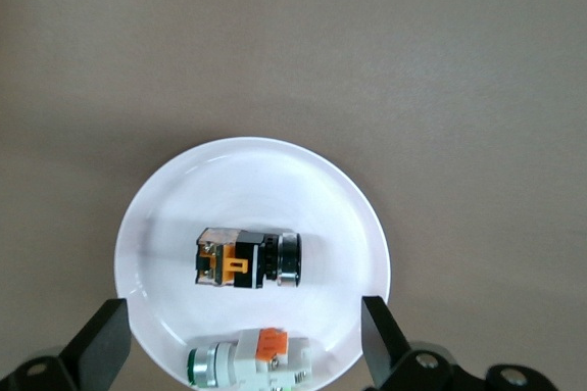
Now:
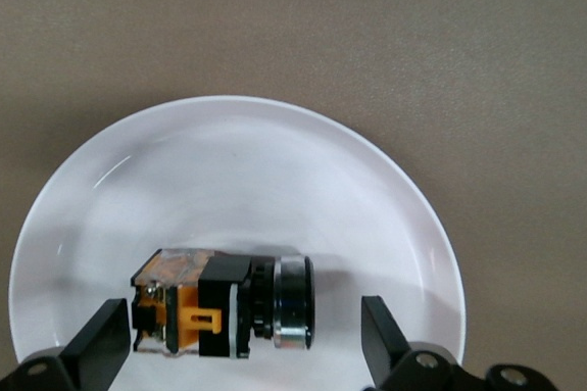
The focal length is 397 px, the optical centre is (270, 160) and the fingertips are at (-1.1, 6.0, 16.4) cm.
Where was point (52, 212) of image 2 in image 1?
[144, 201]
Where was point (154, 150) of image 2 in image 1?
[207, 166]
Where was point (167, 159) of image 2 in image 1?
[214, 172]
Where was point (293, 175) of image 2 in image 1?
[292, 184]
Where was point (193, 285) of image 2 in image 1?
[232, 245]
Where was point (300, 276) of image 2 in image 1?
[294, 243]
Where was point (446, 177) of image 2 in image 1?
[384, 188]
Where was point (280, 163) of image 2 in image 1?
[284, 177]
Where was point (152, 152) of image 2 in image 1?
[206, 168]
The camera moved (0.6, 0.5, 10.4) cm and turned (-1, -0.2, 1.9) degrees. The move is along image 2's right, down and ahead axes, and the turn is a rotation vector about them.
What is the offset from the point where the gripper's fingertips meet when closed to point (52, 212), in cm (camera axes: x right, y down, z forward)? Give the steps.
In image 1: (144, 201)
Lens distortion: small
With the camera's turn undone = (144, 201) rotated by (1, 0.2, -1.9) degrees = (147, 198)
Shift in x = 147 - 52 = 95 px
Pixels from centre = 147 - 270 = -123 px
Depth = (focal length × move right - pixels from centre × move ahead) / shift = (397 × 0.6 - (-123) × 10.4) / 95 = (238.2 - (-1279.2)) / 95 = 1517.4 / 95 = 16.0 cm
Right of the camera = (x - centre x) × depth / focal length = (52 - 270) × 16.0 / 397 = -8.8 cm
Down from the camera = (y - centre y) × depth / focal length = (212 - 160) × 16.0 / 397 = 2.1 cm
From the fingertips = (right, down, depth) - fingertips = (-8.8, 2.1, 16.0) - (-1.1, 6.0, 16.4) = (-7.7, -3.9, -0.4) cm
Would closing now pinch that exact spot? no
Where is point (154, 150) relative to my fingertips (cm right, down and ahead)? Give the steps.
In image 1: (207, 166)
Lens distortion: small
With the camera's turn undone = (207, 166) rotated by (1, 0.2, -1.9) degrees = (209, 161)
Shift in x = 209 - 154 = 55 px
Pixels from centre = 209 - 270 = -61 px
Depth = (focal length × move right - pixels from centre × move ahead) / shift = (397 × 0.6 - (-61) × 10.4) / 55 = (238.2 - (-634.4)) / 55 = 872.6 / 55 = 15.9 cm
Right of the camera = (x - centre x) × depth / focal length = (154 - 270) × 15.9 / 397 = -4.6 cm
Down from the camera = (y - centre y) × depth / focal length = (150 - 160) × 15.9 / 397 = -0.4 cm
From the fingertips = (right, down, depth) - fingertips = (-4.6, -0.4, 15.9) - (-1.1, 6.0, 16.4) = (-3.5, -6.4, -0.5) cm
Would closing now pinch that exact spot? no
